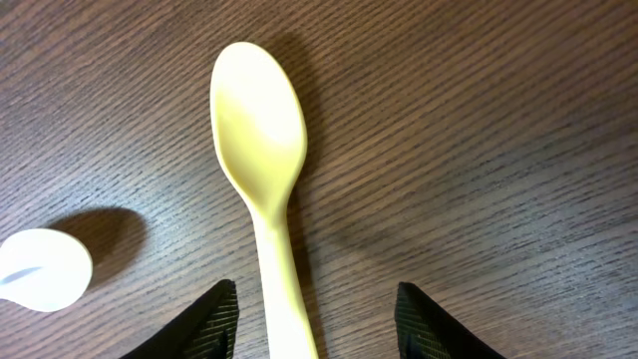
Q: If this image were a map with north pointing up, which of the white spoon located at (45, 257) or the yellow spoon located at (255, 110) would lie further north?
A: the yellow spoon
Q: Suppose a bug flipped the camera feed horizontally. Would the white spoon located at (45, 257) then show up to the left or right of the yellow spoon located at (255, 110)?
A: right
Q: If a robot that mixes up left and right were told to grab the one on the left in this view, which of the white spoon located at (45, 257) or the yellow spoon located at (255, 110) would it grab?
A: the yellow spoon
